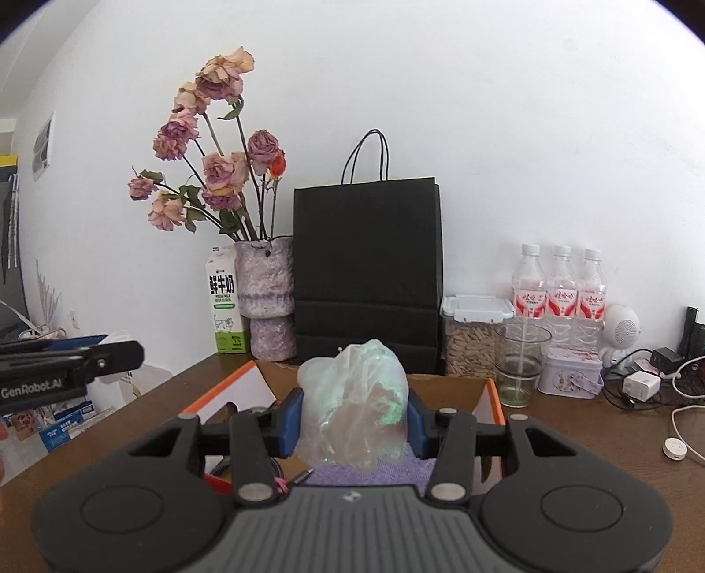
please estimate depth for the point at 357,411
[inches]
4.8 inches.
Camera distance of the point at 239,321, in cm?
67.2 centimetres.
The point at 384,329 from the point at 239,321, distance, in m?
0.320 metres.
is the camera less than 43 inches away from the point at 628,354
Yes.
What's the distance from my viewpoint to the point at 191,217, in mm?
554 millimetres.
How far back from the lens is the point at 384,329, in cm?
54.2 centimetres.
